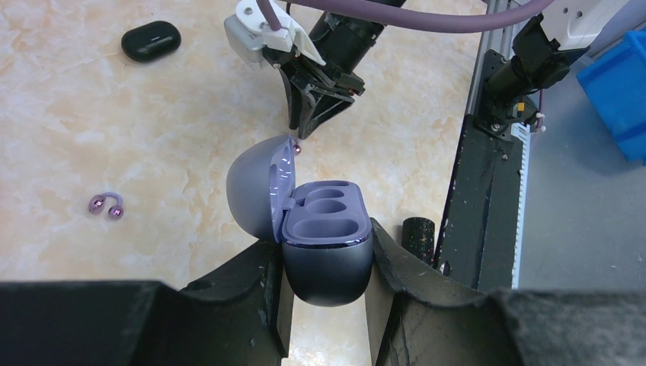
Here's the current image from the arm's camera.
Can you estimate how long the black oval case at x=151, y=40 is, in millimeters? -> 66 mm
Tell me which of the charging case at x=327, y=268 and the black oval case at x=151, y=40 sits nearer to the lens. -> The charging case
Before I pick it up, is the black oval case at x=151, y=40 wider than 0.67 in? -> Yes
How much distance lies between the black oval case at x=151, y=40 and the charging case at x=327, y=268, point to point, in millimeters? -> 396 mm
